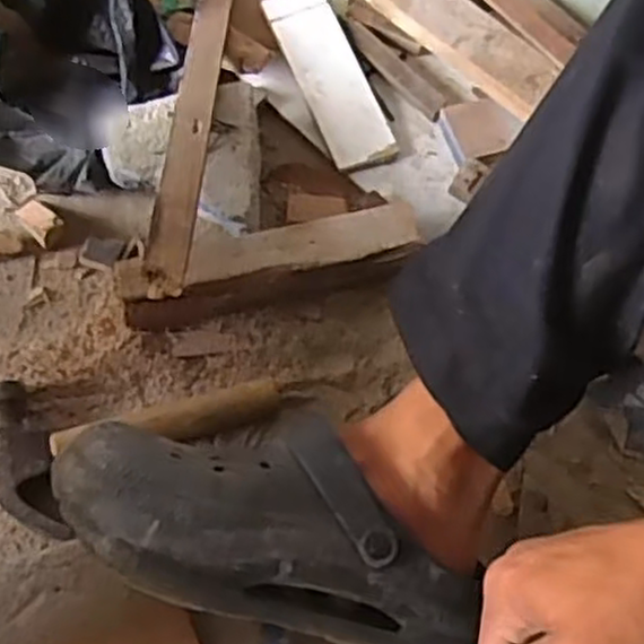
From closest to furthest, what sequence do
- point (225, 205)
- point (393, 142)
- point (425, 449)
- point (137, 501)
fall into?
point (137, 501) → point (425, 449) → point (225, 205) → point (393, 142)

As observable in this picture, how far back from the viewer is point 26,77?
727 mm

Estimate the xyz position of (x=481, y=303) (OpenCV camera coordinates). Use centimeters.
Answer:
(9.3, -1.1, 49.5)

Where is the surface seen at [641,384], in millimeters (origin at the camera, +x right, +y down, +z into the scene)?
(255, 50, 680)

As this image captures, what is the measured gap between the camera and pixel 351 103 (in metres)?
0.74

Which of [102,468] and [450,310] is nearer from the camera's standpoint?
[102,468]

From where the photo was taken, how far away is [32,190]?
2.306ft

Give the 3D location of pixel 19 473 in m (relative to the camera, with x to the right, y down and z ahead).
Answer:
(-0.212, 0.106, 0.589)

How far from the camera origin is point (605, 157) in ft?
1.54

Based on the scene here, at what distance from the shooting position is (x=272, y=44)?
0.75 m

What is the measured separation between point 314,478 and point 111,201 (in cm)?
34.9

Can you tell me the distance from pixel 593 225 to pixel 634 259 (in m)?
0.03

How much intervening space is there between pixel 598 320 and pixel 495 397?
0.237 ft

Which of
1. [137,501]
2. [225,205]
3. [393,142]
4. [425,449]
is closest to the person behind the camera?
[137,501]

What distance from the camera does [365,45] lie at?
2.534ft

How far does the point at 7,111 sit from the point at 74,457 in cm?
38.1

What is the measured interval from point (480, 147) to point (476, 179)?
48 millimetres

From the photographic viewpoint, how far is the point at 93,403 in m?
0.64

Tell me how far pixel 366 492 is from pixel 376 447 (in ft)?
0.10

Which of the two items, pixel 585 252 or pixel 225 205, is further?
pixel 225 205

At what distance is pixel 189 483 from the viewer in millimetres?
448

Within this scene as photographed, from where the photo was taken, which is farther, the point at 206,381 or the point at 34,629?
the point at 206,381

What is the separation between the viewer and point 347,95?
748mm
